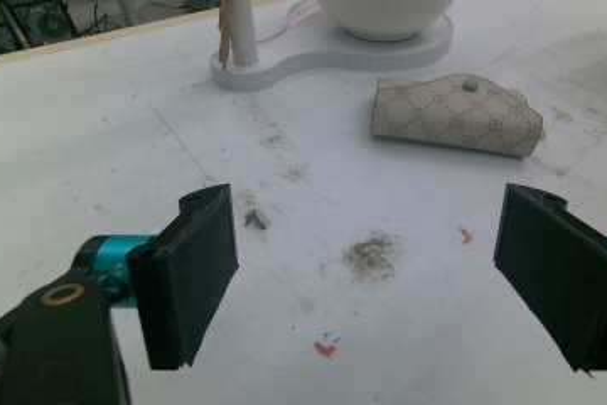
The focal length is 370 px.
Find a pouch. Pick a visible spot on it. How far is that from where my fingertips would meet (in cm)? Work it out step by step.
Where the fingertips would meet: at (365, 226), depth ~ 11.4 cm
Pouch: at (457, 117), depth ~ 23.5 cm
Forward = object depth - fingertip depth = 23.5 - 11.4 = 12.1 cm
Right of the fingertips ~ 7.0 cm
Down from the fingertips ~ -6.2 cm
Total distance = sqrt(forward**2 + right**2 + down**2) = sqrt(12.1**2 + 7.0**2 + (-6.2)**2) = 15.3 cm
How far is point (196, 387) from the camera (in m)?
0.143
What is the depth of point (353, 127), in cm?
26.7
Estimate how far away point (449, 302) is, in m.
0.173
